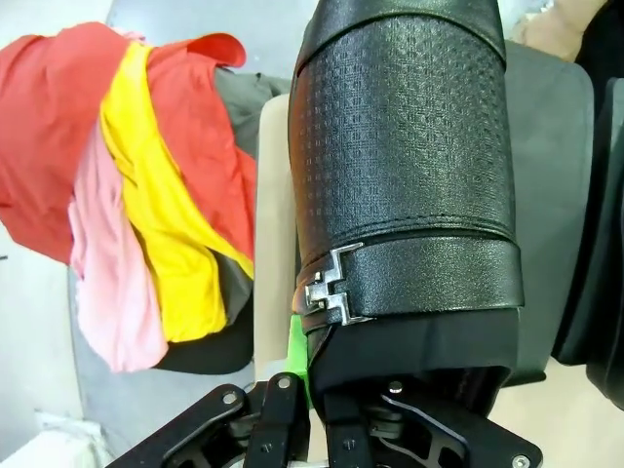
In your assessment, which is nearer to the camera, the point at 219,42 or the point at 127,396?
the point at 219,42

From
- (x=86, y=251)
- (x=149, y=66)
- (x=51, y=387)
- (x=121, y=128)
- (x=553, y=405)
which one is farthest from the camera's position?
(x=51, y=387)

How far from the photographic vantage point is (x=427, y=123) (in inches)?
3.79

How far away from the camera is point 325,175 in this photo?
11.0 centimetres

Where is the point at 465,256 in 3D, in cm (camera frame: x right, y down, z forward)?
(4.2, 0.5, 9.3)

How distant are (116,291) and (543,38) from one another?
3.131 feet

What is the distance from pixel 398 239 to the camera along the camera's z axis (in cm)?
9.6

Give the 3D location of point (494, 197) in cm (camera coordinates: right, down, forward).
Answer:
(5.5, -1.3, 9.9)

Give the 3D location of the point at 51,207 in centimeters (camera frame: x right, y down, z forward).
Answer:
(-46.1, -5.6, 49.5)

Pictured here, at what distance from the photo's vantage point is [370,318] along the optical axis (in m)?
0.10

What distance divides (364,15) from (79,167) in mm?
533

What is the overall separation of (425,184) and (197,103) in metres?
0.39

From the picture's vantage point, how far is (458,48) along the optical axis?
0.317 ft

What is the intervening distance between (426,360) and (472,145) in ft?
0.21

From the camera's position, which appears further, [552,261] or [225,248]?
[225,248]

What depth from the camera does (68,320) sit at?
1.17m

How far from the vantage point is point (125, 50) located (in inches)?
16.27

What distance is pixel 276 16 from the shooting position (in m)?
1.22

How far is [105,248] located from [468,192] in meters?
0.70

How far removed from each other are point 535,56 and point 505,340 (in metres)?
0.20

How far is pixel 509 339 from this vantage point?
0.09 meters

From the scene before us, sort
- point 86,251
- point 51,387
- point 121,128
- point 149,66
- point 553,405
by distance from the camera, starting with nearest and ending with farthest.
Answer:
point 553,405
point 149,66
point 121,128
point 86,251
point 51,387

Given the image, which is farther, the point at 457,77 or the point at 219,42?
the point at 219,42
